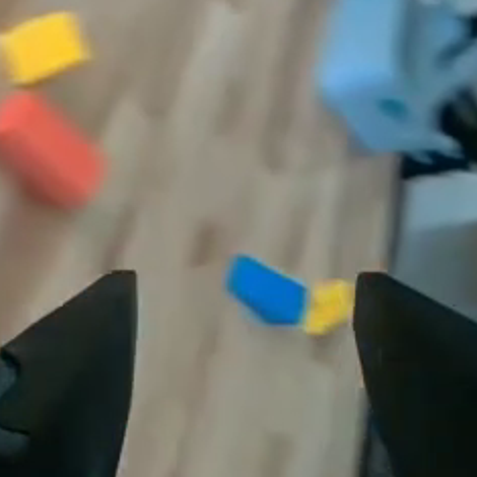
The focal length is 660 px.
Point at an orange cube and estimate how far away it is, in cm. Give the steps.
Position in the image: (27, 134)
Edges: (18, 177), (71, 124)
Size in the image = √((71 - 18)² + (177 - 124)²) = 75 px
True size ≈ 4.1 cm
Depth = focal length × true size / size in the image = 660 × 4.1 / 75 = 36.1 cm
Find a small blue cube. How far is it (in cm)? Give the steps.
Position in the image: (270, 293)
Edges: (228, 273), (304, 313)
Size in the image = √((304 - 228)² + (313 - 273)²) = 86 px
True size ≈ 6.9 cm
Depth = focal length × true size / size in the image = 660 × 6.9 / 86 = 53.0 cm
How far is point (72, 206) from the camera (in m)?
0.395
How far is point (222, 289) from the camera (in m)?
0.485
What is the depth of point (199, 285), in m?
0.468
